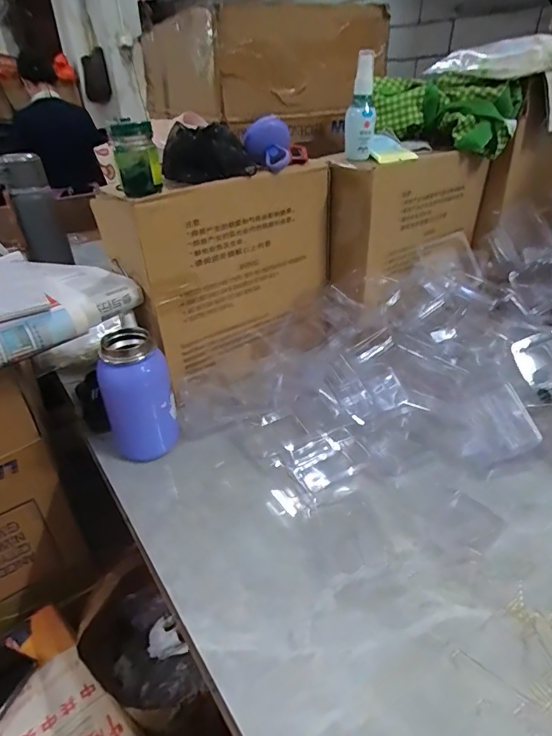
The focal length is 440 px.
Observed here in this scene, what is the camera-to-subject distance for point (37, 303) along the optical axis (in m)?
0.455

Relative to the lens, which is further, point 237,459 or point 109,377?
point 237,459

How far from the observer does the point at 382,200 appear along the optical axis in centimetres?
58.4

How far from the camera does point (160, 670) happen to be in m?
0.615

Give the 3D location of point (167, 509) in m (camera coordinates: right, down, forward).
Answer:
(-0.111, 0.146, 0.453)

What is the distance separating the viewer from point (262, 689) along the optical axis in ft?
1.037

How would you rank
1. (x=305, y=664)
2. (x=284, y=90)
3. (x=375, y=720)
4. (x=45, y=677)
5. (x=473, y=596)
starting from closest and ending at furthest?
(x=375, y=720) → (x=305, y=664) → (x=473, y=596) → (x=45, y=677) → (x=284, y=90)

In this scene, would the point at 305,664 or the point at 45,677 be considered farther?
the point at 45,677

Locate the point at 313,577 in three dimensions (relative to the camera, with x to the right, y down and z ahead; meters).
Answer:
(0.033, 0.184, 0.386)

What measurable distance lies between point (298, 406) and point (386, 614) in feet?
0.830

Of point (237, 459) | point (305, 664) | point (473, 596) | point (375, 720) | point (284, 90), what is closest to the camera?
point (375, 720)

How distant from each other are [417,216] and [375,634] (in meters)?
0.541

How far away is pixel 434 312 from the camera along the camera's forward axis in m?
0.620

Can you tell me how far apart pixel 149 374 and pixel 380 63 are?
27.66 inches

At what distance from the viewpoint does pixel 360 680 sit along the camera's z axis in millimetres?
319

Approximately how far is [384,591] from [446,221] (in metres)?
0.566

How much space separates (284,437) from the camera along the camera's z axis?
20.84 inches

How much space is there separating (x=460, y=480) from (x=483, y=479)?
2.5 cm

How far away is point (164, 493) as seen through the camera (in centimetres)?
47.0

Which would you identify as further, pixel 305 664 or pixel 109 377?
pixel 109 377

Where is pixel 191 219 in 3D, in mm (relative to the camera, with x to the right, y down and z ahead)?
(-95, -167, 495)

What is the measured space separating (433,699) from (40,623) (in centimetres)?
57.6

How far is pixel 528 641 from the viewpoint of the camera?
0.337 meters
